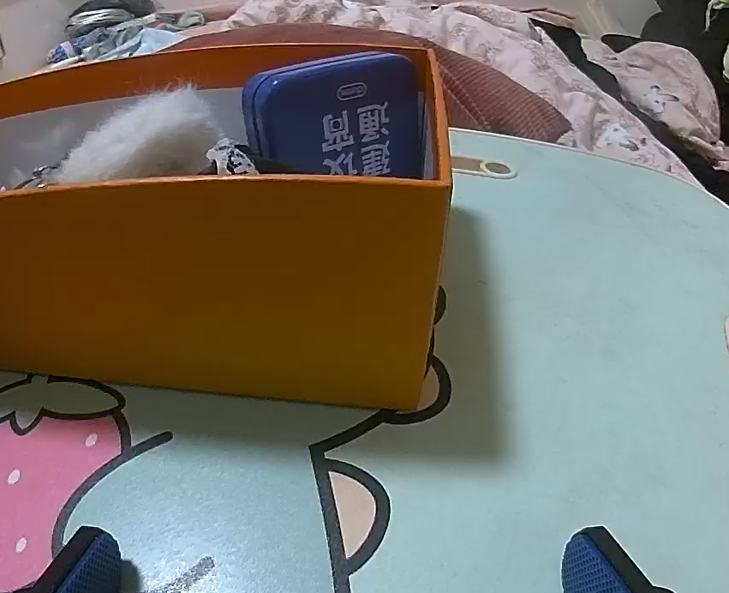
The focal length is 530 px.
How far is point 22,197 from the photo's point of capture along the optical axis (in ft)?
0.35

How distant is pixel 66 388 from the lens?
141 mm

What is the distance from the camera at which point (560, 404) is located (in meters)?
0.14

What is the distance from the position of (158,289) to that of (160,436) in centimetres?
4.0

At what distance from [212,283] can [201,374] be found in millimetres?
32

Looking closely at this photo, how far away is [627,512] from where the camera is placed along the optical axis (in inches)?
4.51

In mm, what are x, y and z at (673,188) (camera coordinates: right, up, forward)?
(178, 69, 265)

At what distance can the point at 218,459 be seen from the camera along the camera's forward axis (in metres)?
0.12

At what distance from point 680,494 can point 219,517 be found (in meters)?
0.12

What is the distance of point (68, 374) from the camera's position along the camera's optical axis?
0.14 m

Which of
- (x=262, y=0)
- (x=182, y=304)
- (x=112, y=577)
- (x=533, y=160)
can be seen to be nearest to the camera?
(x=112, y=577)

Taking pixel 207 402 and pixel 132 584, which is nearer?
pixel 132 584

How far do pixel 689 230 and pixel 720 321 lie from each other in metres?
0.07

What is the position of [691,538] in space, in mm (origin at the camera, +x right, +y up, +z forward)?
(86, -58, 107)

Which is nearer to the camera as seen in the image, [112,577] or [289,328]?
[112,577]

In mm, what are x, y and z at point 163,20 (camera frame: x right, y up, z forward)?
(-534, 788, 1254)

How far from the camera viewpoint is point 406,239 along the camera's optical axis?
10.6 cm

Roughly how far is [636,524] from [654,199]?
196mm

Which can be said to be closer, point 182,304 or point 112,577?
point 112,577

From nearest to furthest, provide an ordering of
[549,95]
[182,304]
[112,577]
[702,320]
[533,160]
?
[112,577] → [182,304] → [702,320] → [533,160] → [549,95]

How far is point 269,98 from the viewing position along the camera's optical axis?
0.15 metres

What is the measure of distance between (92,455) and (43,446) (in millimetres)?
17

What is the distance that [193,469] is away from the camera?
122mm
